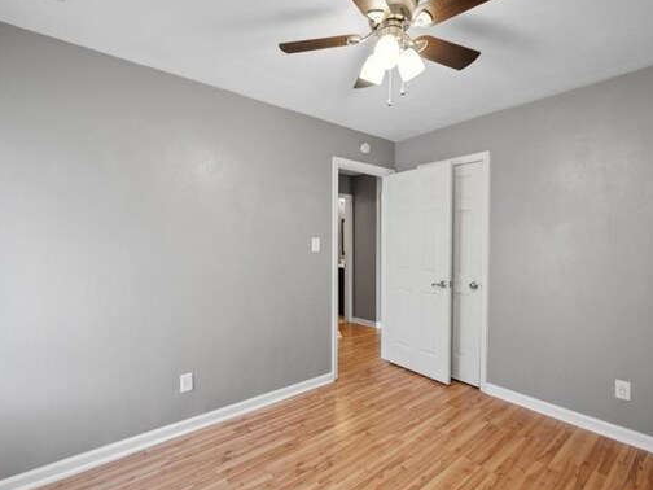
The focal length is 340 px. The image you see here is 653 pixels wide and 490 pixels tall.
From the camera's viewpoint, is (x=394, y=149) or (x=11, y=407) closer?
(x=11, y=407)

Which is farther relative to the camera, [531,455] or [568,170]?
[568,170]

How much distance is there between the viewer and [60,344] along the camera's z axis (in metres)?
1.95

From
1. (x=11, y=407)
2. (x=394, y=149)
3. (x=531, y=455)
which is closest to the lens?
(x=11, y=407)

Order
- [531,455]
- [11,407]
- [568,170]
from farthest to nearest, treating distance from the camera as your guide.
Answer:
[568,170]
[531,455]
[11,407]

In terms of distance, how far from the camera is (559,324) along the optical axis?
8.60 ft

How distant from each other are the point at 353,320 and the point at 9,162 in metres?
4.61

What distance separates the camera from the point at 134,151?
7.17ft

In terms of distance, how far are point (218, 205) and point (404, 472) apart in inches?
84.2

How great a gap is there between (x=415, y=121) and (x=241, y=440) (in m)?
3.01

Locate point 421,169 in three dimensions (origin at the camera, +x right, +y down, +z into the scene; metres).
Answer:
(0.93, -0.75, 3.33)

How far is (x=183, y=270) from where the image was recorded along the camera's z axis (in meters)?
2.40

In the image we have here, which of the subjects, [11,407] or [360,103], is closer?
[11,407]

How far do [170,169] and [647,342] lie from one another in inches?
133

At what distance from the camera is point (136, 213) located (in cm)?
220

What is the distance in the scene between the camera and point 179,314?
2.38 metres

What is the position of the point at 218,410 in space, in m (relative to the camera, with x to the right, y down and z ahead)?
(-0.81, 1.23, 2.56)

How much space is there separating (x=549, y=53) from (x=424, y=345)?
2.57m

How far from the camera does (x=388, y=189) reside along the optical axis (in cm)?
373

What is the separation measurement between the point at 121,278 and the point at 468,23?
2512 millimetres

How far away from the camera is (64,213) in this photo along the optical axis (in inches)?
77.3

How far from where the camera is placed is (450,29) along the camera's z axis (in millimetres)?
1864

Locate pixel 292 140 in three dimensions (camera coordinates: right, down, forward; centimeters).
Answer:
(-30, -92, 297)
